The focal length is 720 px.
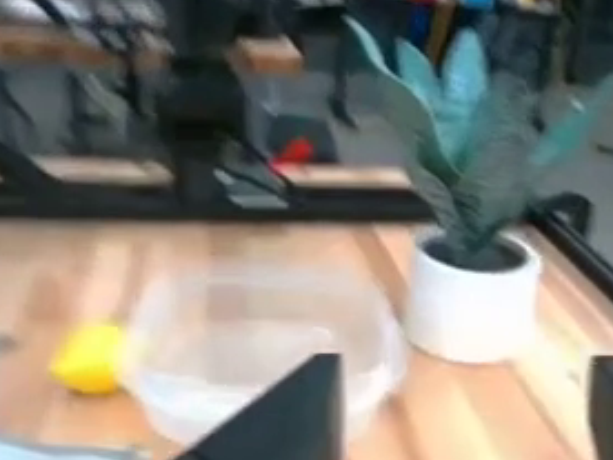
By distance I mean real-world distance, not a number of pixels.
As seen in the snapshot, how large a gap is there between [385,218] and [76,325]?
33.7cm

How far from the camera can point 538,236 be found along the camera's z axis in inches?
29.67

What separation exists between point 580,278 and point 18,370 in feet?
1.56

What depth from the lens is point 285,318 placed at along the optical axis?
0.54 meters

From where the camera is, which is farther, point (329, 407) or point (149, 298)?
point (149, 298)

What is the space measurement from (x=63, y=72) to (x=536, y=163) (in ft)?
4.70

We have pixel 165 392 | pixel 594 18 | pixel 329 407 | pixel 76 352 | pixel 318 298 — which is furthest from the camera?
pixel 594 18

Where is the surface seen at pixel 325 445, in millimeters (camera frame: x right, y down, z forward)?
(2, 25, 85)

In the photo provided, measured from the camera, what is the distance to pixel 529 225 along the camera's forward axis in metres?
0.78

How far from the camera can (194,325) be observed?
0.53 metres

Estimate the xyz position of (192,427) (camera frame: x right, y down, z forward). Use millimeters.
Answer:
(-61, 108, 403)

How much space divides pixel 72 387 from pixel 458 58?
35.3cm

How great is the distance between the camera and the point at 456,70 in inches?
21.42

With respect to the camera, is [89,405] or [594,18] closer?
[89,405]

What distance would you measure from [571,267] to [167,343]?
1.303ft

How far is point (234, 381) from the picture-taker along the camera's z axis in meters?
0.49

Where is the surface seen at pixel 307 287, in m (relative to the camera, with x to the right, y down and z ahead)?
(0.002, 0.042, 0.535)

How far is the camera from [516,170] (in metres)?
0.46

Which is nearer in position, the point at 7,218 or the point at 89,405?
the point at 89,405

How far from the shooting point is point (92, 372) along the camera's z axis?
45.1 cm

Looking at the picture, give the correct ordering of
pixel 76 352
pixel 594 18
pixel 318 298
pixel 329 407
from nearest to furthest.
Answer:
pixel 329 407 → pixel 76 352 → pixel 318 298 → pixel 594 18

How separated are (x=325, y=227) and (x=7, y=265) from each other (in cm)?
28.8

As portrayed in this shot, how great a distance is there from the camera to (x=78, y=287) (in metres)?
0.61
